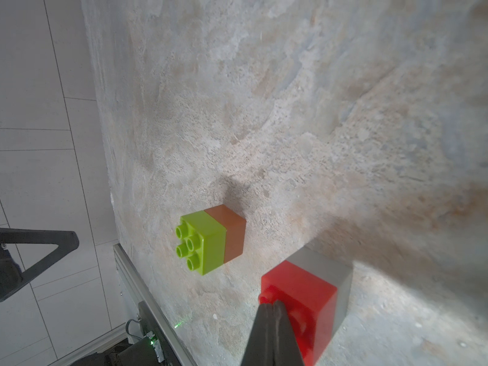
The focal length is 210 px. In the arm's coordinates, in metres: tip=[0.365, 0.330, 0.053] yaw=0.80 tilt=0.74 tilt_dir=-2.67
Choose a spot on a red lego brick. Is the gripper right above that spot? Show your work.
Red lego brick: at (306, 295)
Where the gripper would land: (315, 270)
Offset right in the image ≈ 0.014 m, after correcting for the viewing angle (in raw pixels, the point is left of the landing spot)
Offset up in the image ≈ 0.010 m, after correcting for the viewing angle (in raw pixels, the point is below the landing spot)
Image right, in the arm's axes = (cos(yaw), sin(yaw)) = (cos(0.80), sin(0.80)) = (0.697, 0.717)
Image up, in the arm's axes = (-sin(yaw), cos(yaw)) = (-0.717, 0.697)
Move = offset right * image right + offset up * image up = 0.014 * (0.697, 0.717) + 0.010 * (-0.717, 0.697) = (0.003, 0.017) m
Goal = tip + move = (0.365, 0.330) + (0.003, 0.017) = (0.368, 0.347) m
Distance to move = sqrt(0.003^2 + 0.017^2) = 0.017 m
Lined up (within 0.02 m)? 0.017 < 0.02, so yes
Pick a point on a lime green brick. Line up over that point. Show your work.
Lime green brick: at (201, 233)
Where the gripper would land: (315, 270)
Offset right in the image ≈ -0.069 m
Offset up in the image ≈ 0.014 m
Image right, in the arm's axes = (cos(yaw), sin(yaw)) = (cos(0.80), sin(0.80)) = (0.697, 0.717)
Image up, in the arm's axes = (-sin(yaw), cos(yaw)) = (-0.717, 0.697)
Move = offset right * image right + offset up * image up = -0.069 * (0.697, 0.717) + 0.014 * (-0.717, 0.697) = (-0.058, -0.040) m
Goal = tip + move = (0.365, 0.330) + (-0.058, -0.040) = (0.307, 0.290) m
Distance to move = sqrt((-0.058)^2 + (-0.040)^2) = 0.070 m
Lined up already (within 0.02 m)? 0.070 >= 0.02, so no
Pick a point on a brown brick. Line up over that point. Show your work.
Brown brick: at (235, 224)
Where the gripper would land: (315, 270)
Offset right in the image ≈ -0.063 m
Offset up in the image ≈ 0.014 m
Image right, in the arm's axes = (cos(yaw), sin(yaw)) = (cos(0.80), sin(0.80)) = (0.697, 0.717)
Image up, in the arm's axes = (-sin(yaw), cos(yaw)) = (-0.717, 0.697)
Move = offset right * image right + offset up * image up = -0.063 * (0.697, 0.717) + 0.014 * (-0.717, 0.697) = (-0.054, -0.035) m
Goal = tip + move = (0.365, 0.330) + (-0.054, -0.035) = (0.311, 0.295) m
Distance to move = sqrt((-0.054)^2 + (-0.035)^2) = 0.064 m
Lined up already (within 0.02 m)? 0.064 >= 0.02, so no
